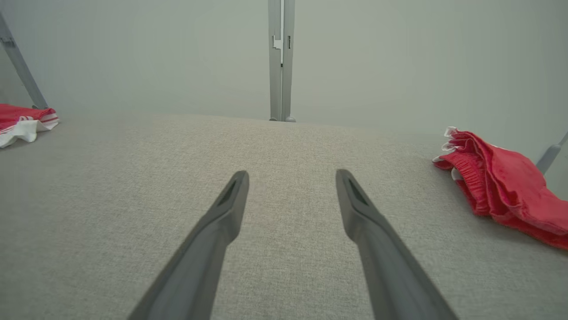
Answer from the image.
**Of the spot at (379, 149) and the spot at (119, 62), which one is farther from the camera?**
Of the spot at (119, 62) and the spot at (379, 149), the more distant from the viewpoint is the spot at (119, 62).

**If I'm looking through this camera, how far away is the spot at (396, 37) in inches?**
The z-distance from the camera to the spot at (396, 37) is 24.2 inches.

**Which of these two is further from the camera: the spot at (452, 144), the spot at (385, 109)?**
Of the spot at (452, 144) and the spot at (385, 109), the more distant from the viewpoint is the spot at (385, 109).

